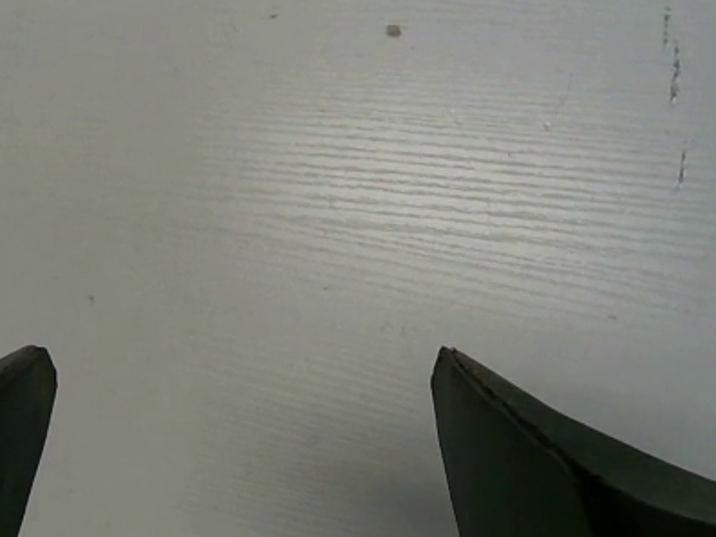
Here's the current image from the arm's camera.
please estimate depth for pixel (131, 507) Pixel (131, 507) has a depth from the camera of 32.1 centimetres.
distance from camera to pixel (499, 223)? The camera sees pixel (499, 223) at a depth of 29.5 centimetres.
Is distance camera to pixel (152, 8) smaller than 50 centimetres? Reply YES or NO. YES
Work out which of pixel (639, 295) and pixel (129, 67) is closer to the camera. Measured from the camera, the closer of pixel (639, 295) and pixel (129, 67) is pixel (639, 295).
Could you estimate how far pixel (398, 44) is from the camera? Pixel (398, 44) is at a depth of 30.7 centimetres.
What's the distance to pixel (76, 382) from the camera position? From the lens, pixel (76, 382) is about 32.9 centimetres away.
Can you measure pixel (398, 44) to pixel (76, 382)? As the crow flies, pixel (398, 44) to pixel (76, 382) is 21.6 centimetres.
